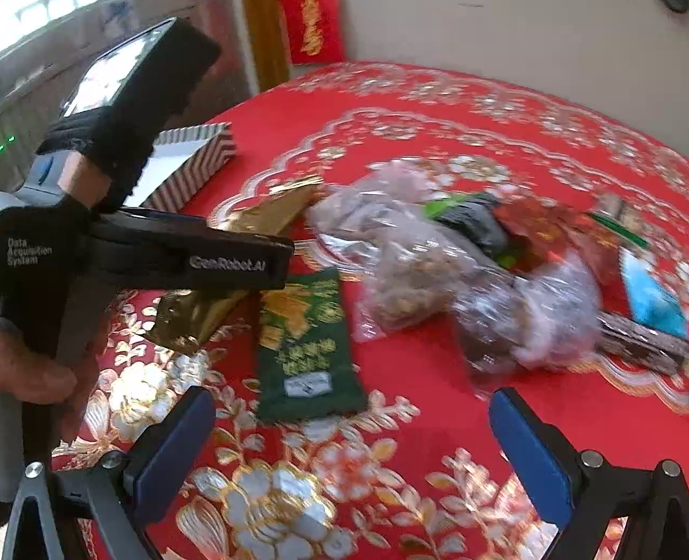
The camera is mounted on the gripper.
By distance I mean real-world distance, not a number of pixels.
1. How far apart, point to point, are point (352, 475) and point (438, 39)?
~0.71 m
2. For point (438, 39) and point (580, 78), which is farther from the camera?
point (438, 39)
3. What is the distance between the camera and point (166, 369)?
~0.17 m
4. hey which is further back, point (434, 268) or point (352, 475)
point (434, 268)
